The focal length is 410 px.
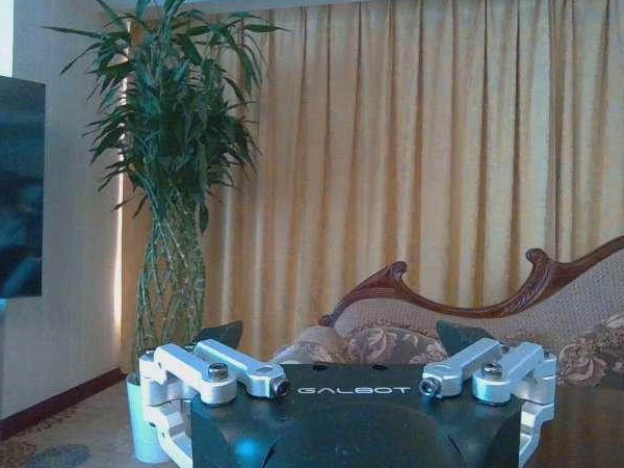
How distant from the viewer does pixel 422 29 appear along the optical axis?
89.10 inches

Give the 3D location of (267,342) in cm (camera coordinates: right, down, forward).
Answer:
(-26.3, 65.0, 245.1)

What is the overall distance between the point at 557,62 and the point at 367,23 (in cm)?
104.5

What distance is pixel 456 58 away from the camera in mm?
2224

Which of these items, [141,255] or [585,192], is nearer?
[585,192]

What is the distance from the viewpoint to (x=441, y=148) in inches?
87.83

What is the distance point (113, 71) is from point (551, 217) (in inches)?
87.47

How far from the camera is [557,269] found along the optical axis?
1645 millimetres

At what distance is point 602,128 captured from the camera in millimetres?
2083

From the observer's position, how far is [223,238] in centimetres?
251.2

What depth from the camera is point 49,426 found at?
2081 mm

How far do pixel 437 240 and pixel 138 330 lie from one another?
156.5cm

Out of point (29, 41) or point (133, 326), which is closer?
point (29, 41)

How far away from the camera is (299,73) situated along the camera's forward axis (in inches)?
95.33

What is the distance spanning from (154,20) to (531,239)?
2.498m

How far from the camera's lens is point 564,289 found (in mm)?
1617

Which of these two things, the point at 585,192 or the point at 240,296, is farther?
the point at 240,296

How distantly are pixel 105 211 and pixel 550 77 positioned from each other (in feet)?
8.673

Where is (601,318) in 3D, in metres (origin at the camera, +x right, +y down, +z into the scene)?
(1.098, 0.322, 1.517)

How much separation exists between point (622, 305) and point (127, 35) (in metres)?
2.251

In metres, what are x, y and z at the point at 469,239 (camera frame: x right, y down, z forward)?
(0.851, 0.031, 2.191)
